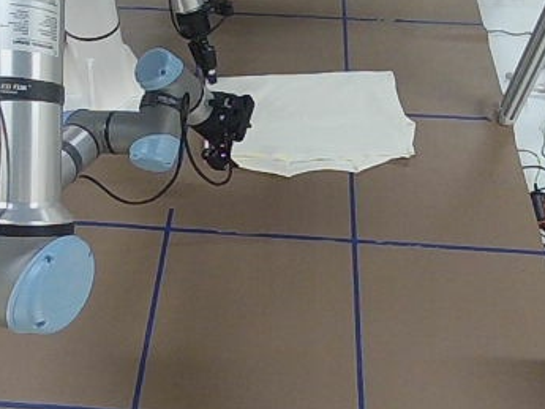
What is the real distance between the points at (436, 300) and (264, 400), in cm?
40.0
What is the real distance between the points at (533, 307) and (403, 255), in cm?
26.5
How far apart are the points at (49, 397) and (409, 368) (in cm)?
65.0
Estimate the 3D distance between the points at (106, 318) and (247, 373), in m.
0.29
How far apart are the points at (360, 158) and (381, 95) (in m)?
0.21
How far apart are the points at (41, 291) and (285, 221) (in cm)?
71.3
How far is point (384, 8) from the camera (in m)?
1.72
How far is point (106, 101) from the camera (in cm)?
140.5
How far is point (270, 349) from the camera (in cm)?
108.9
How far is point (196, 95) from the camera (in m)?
1.02
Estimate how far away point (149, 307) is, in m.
1.14
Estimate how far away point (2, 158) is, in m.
0.63
